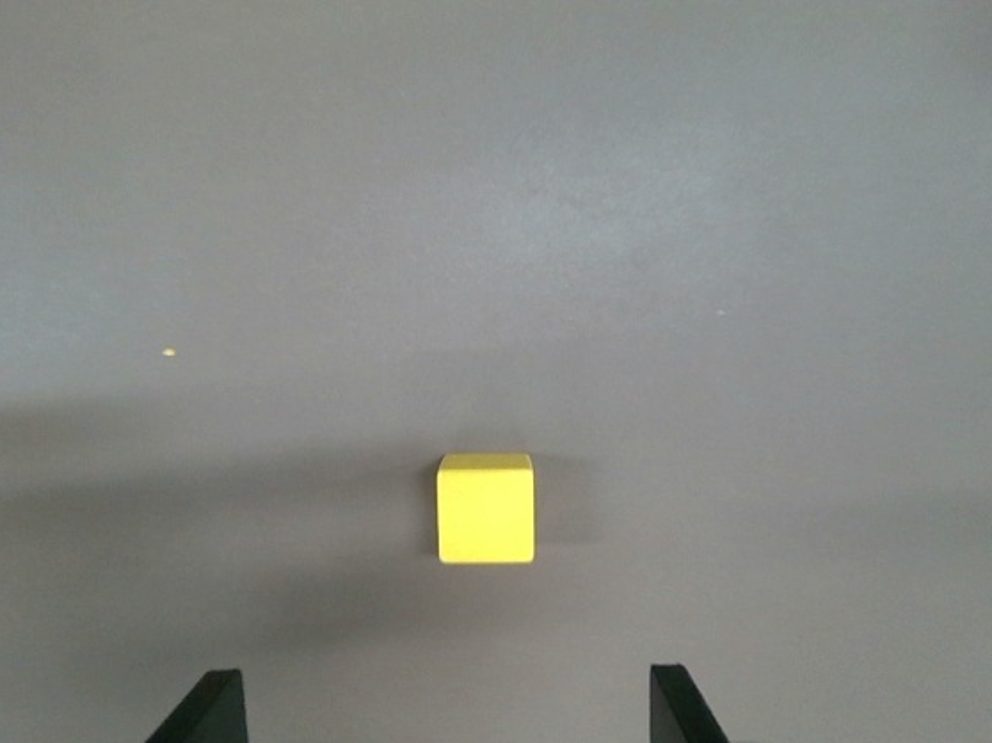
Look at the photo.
the block z-depth (m): 0.35
the block width estimate (m): 0.05
